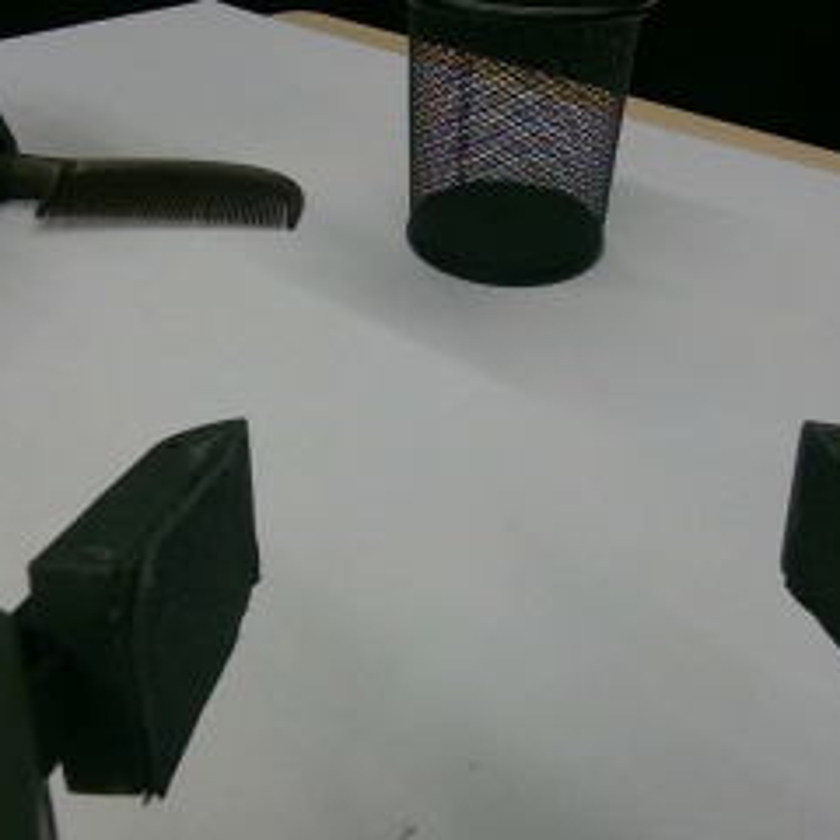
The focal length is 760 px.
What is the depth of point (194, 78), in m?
0.457
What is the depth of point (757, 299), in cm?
29.5
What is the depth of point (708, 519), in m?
0.208
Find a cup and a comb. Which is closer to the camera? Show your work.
Cup: pixel (519, 61), depth ~ 24.0 cm
Comb: pixel (117, 187), depth ~ 32.9 cm
Comparison: 24.0 < 32.9
Closer: cup
